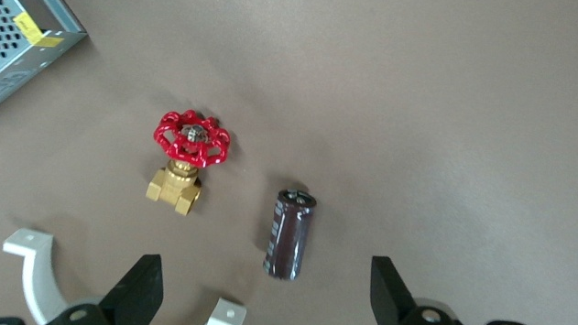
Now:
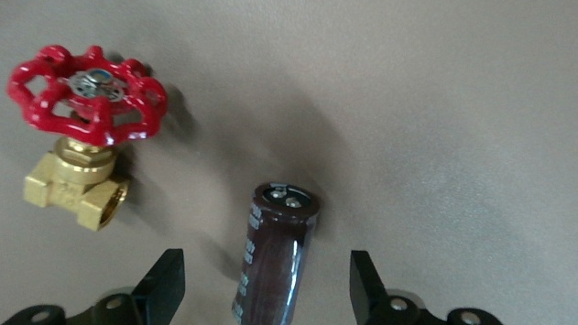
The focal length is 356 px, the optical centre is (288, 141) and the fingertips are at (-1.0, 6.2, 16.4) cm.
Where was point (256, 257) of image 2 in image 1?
[278, 232]
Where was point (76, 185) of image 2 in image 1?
[177, 188]
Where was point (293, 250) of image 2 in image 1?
[300, 228]
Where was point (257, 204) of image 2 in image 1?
[280, 200]
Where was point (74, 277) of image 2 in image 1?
[165, 246]
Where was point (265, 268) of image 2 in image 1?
[283, 238]
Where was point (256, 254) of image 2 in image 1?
[278, 230]
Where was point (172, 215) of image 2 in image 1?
[227, 207]
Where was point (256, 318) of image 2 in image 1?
[277, 268]
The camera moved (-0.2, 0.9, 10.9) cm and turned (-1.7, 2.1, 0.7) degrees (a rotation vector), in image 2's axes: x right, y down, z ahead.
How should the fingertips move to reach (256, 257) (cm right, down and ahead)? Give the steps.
Match in image 1: (278, 232)
Lens distortion: small
Without the rotation = (278, 232) rotated by (1.7, -2.1, -0.7) degrees = (266, 221)
Shift in y = 221 - 257 = -36 px
Pixels from centre = 221 - 141 = 80 px
Depth = (focal length * move down - pixels from centre * move ahead) / shift = (356 * 0.9 - 80 * 10.9) / (-36) = (320.4 - 872) / (-36) = -551.6 / (-36) = 15.3 cm
Right of the camera = (x - centre x) * depth / focal length = (256 - 288) * 15.3 / 356 = -1.4 cm
Down from the camera = (y - centre y) * depth / focal length = (257 - 141) * 15.3 / 356 = 5.0 cm
Offset = (right, down, depth) - fingertips = (-1.4, 5.0, 15.3) - (-1.0, 6.2, 16.4) = (-0.4, -1.2, -1.1) cm
Would the fingertips close on that exact spot? maybe
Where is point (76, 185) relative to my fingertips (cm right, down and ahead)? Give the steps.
Match in image 1: (177, 188)
Lens distortion: small
Without the rotation = (177, 188) rotated by (1.7, -2.1, -0.7) degrees = (163, 179)
Shift in x = 163 - 76 = 87 px
Pixels from centre = 163 - 288 = -125 px
Depth = (focal length * move right - pixels from centre * move ahead) / shift = (356 * (-0.2) - (-125) * 10.9) / 87 = (-71.2 - (-1362.5)) / 87 = 1291.3 / 87 = 14.8 cm
Right of the camera = (x - centre x) * depth / focal length = (76 - 288) * 14.8 / 356 = -8.8 cm
Down from the camera = (y - centre y) * depth / focal length = (185 - 141) * 14.8 / 356 = 1.8 cm
Offset = (right, down, depth) - fingertips = (-8.8, 1.8, 14.8) - (-1.0, 6.2, 16.4) = (-7.8, -4.4, -1.6) cm
Would the fingertips close on that exact spot? no
